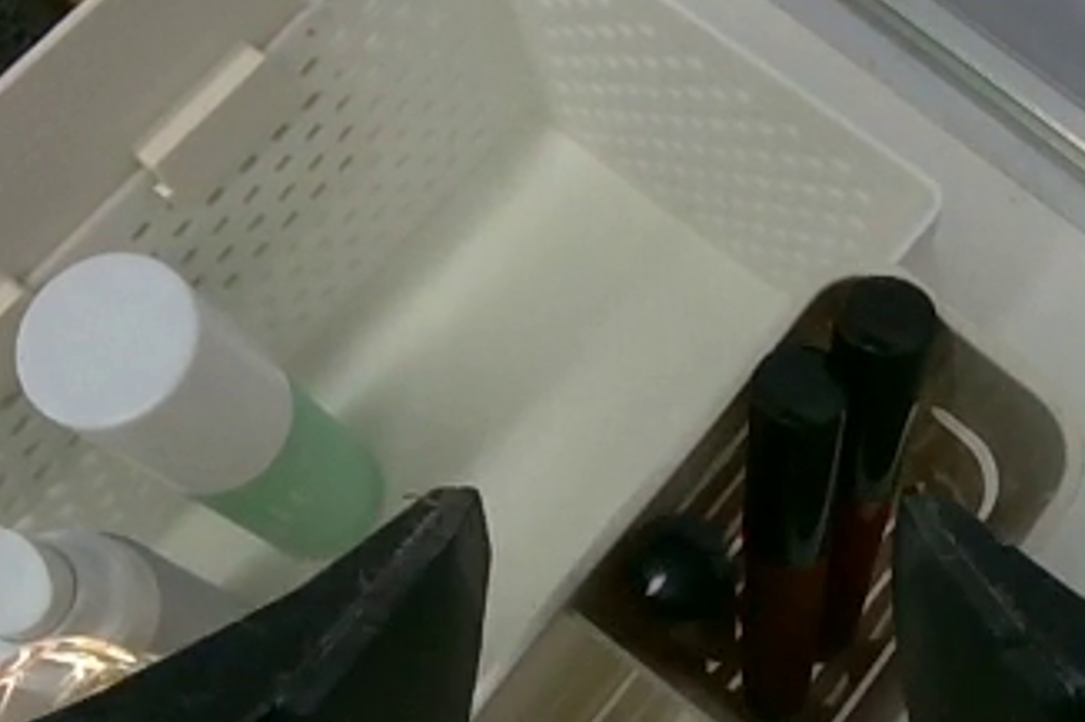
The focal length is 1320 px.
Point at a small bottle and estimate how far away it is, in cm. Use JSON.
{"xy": [131, 361], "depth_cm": 20.5}
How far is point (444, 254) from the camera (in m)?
0.34
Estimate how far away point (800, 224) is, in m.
0.28
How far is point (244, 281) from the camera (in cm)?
28.4
